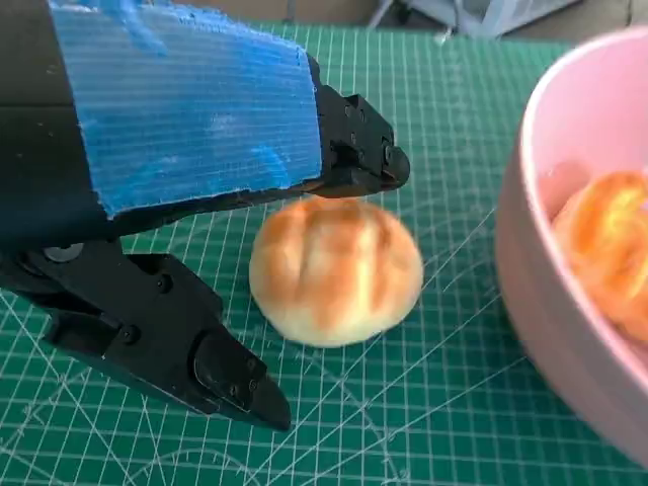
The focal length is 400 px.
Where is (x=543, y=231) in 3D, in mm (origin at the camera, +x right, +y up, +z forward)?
(64, 4, 114)

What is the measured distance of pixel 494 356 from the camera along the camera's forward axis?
0.627ft

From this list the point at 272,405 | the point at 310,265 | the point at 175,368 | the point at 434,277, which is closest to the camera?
the point at 175,368

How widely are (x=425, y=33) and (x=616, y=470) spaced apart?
318 mm

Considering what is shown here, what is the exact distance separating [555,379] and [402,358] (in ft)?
0.221

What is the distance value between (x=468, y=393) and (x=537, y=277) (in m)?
0.084

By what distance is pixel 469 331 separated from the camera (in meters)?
0.197

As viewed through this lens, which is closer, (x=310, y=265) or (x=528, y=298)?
(x=528, y=298)

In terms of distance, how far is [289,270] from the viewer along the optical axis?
0.164 metres

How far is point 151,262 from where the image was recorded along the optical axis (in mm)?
83

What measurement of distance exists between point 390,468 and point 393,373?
1.56 inches

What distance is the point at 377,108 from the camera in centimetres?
27.9

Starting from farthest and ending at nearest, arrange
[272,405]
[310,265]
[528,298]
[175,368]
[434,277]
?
[434,277] → [310,265] → [528,298] → [272,405] → [175,368]

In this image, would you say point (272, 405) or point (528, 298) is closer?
point (272, 405)

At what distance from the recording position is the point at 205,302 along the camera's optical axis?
0.091 metres

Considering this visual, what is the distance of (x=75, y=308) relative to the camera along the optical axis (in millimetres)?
71

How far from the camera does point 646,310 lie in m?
0.168

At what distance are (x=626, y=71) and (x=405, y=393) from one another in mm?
178

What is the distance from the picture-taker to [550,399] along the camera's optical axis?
0.597 feet

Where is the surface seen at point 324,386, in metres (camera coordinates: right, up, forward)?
(0.001, -0.064, 0.181)

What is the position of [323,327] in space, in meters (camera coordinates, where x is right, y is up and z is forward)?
(0.000, -0.034, 0.163)

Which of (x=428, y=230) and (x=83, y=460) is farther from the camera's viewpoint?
(x=428, y=230)

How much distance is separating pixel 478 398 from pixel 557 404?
3.7 cm
